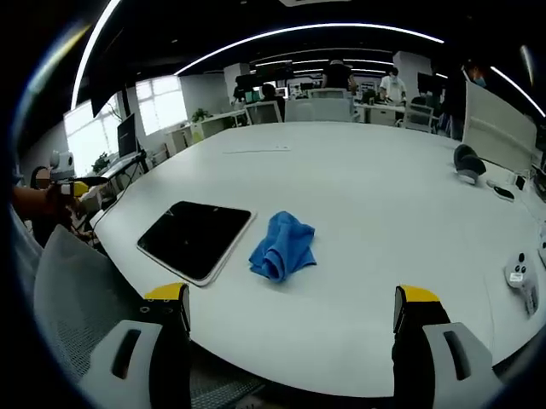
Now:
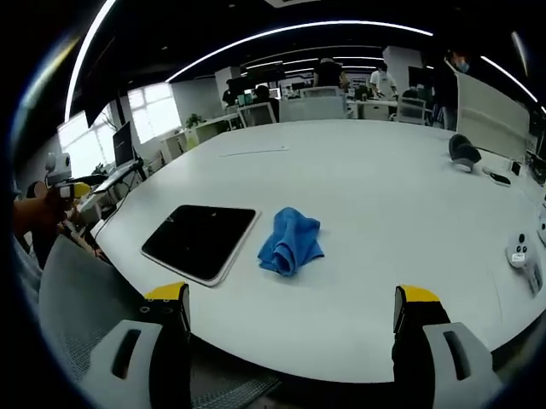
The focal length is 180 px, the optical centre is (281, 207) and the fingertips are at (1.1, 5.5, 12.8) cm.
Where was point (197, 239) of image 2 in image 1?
[193, 236]
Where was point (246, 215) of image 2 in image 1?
[242, 216]
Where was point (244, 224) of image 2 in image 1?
[239, 225]
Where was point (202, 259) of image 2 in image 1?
[196, 258]
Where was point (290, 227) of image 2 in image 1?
[283, 232]
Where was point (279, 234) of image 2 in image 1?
[271, 239]
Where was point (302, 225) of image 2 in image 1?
[296, 231]
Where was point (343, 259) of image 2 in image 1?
[336, 266]
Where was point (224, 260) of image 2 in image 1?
[216, 260]
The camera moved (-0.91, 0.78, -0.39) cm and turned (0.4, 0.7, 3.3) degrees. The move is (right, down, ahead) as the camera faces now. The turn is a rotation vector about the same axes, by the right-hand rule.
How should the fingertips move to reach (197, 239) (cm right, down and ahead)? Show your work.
Match in image 1: (193, 236)
Lens distortion: small
Corrected for the turn = (193, 236) rotated by (-0.4, -0.7, -3.3) degrees = (192, 243)
Parallax in x = 192 − 197 = -5 px, too small to triangulate
Estimated depth ≈ 28.4 cm
Right of the camera ≈ -14.6 cm
Down from the camera ≈ 5.5 cm
From the fingertips = (right, down, depth) − fingertips = (-14.6, 5.5, 28.4) − (1.1, 5.5, 12.8) = (-15.7, 0.0, 15.6) cm
Between the fingers? no
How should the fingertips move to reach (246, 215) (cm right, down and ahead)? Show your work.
Match in image 1: (242, 216)
Lens distortion: small
Corrected for the turn = (242, 216) rotated by (-0.4, -0.7, -3.3) degrees = (240, 220)
Parallax in x = 240 − 246 = -6 px, too small to triangulate
Estimated depth ≈ 31.4 cm
Right of the camera = (x − centre x) × depth / focal length = (246 − 281) × 31.4 / 180 = -6.1 cm
Down from the camera = (y − centre y) × depth / focal length = (215 − 207) × 31.4 / 180 = 1.4 cm
From the fingertips = (right, down, depth) − fingertips = (-6.1, 1.4, 31.4) − (1.1, 5.5, 12.8) = (-7.2, -4.1, 18.6) cm
Between the fingers? no
